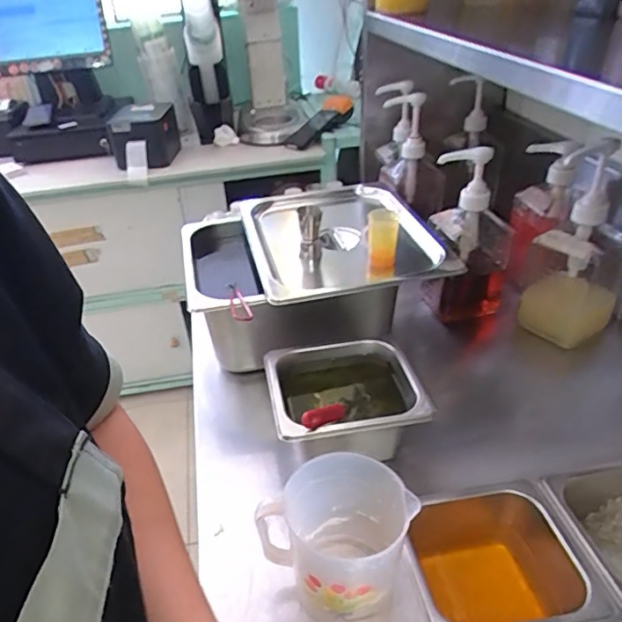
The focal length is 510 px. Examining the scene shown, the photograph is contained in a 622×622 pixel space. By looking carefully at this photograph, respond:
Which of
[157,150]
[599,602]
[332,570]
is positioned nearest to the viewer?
[332,570]

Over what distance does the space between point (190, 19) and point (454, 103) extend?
67.6 centimetres

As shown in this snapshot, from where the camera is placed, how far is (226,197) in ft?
4.63

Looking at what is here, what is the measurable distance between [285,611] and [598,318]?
23.70 inches

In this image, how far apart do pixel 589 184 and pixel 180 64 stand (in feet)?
3.66

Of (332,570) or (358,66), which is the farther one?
(358,66)

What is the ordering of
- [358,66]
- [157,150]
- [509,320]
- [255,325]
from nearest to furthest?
[255,325] < [509,320] < [157,150] < [358,66]

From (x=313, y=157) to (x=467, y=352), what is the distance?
692mm

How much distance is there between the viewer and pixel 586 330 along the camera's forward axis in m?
0.80

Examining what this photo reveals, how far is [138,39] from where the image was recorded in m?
1.45

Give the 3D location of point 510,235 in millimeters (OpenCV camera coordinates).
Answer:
(294, -109, 795)

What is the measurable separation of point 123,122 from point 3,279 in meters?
1.23

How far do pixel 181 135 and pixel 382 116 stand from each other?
0.70 m

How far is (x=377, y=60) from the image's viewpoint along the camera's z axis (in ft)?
3.14

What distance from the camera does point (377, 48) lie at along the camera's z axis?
0.95m

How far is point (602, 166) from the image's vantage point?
0.81m

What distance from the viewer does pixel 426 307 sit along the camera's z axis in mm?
900

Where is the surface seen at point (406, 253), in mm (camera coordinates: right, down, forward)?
(144, -85, 812)

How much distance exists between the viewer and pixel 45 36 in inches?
54.05

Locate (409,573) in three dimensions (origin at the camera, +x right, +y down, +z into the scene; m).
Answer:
(0.098, 0.264, 0.506)

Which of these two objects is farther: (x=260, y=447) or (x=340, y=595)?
(x=260, y=447)

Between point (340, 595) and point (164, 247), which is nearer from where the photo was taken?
point (340, 595)

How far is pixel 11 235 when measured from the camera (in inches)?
8.77
